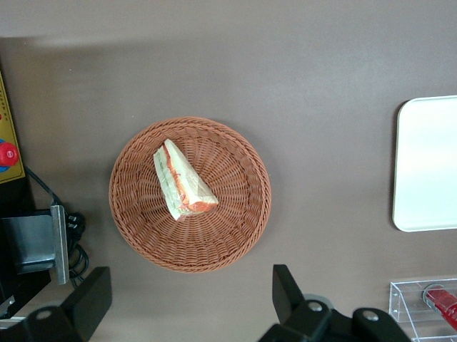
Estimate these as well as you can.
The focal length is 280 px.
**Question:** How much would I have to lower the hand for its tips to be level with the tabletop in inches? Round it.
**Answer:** The tips are 15 in up.

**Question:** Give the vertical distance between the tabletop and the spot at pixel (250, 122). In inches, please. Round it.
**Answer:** It's 0 in up.

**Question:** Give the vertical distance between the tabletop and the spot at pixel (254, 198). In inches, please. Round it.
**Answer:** Its height is 1 in.

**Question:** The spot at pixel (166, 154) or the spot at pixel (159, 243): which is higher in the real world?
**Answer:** It's the spot at pixel (166, 154).

